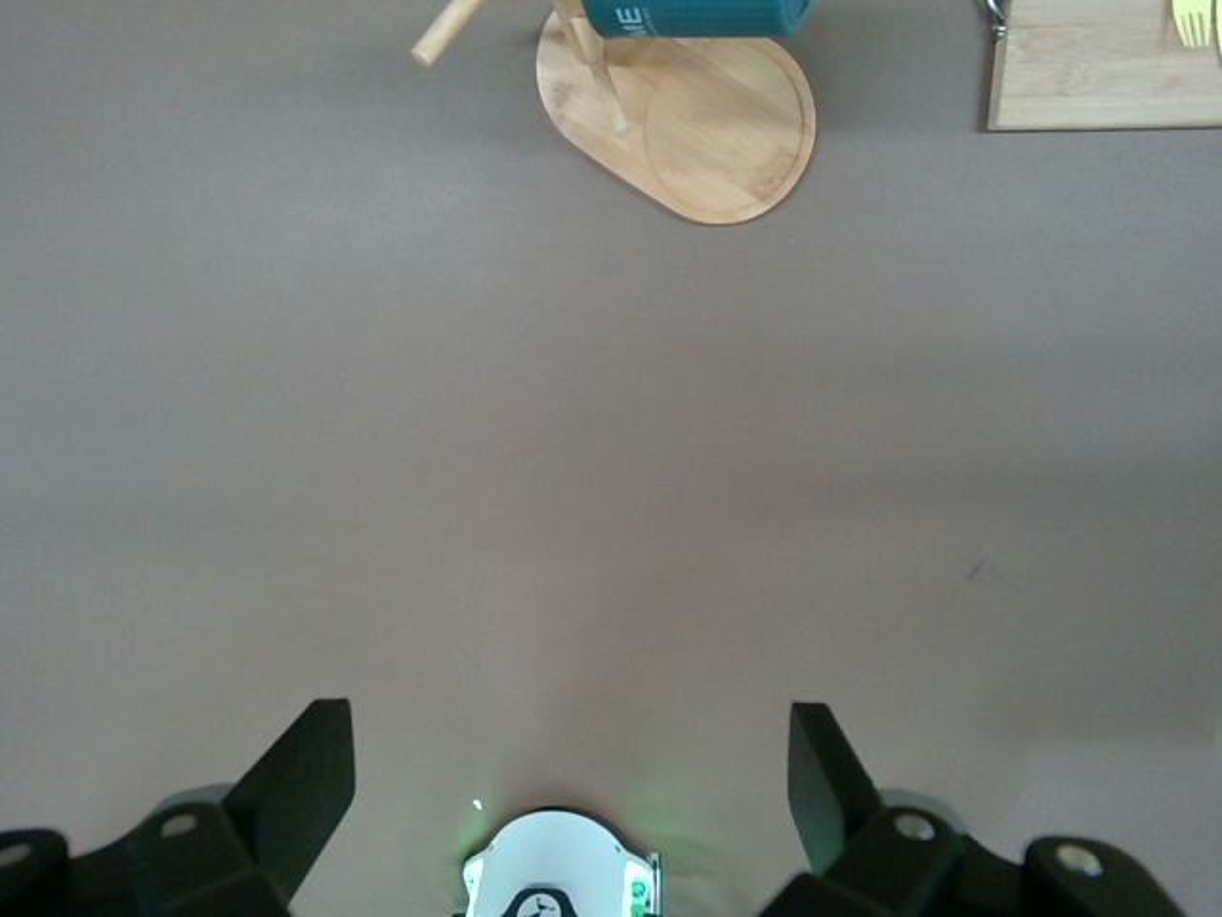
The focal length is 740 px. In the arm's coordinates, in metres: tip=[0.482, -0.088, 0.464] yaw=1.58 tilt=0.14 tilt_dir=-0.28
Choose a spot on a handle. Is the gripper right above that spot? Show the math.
Handle: at (426, 46)
Going straight down, the gripper lands at: (627, 414)
Gap right in the image ≈ -0.076 m
Gap up in the image ≈ 0.205 m
Image right, in the arm's axes = (cos(yaw), sin(yaw)) = (cos(1.58), sin(1.58)) = (-0.009, 1.000)
Image up, in the arm's axes = (-sin(yaw), cos(yaw)) = (-1.000, -0.009)
Move = gap right × image right + gap up × image up = -0.076 × (-0.009, 1.000) + 0.205 × (-1.000, -0.009) = (-0.204, -0.078) m
Target = tip + move = (0.482, -0.088) + (-0.204, -0.078) = (0.278, -0.166) m
Length of the move = √((-0.204)² + (-0.078)²) = 0.218 m
Lined up (within 0.02 m)? 0.218 ≥ 0.02, so no
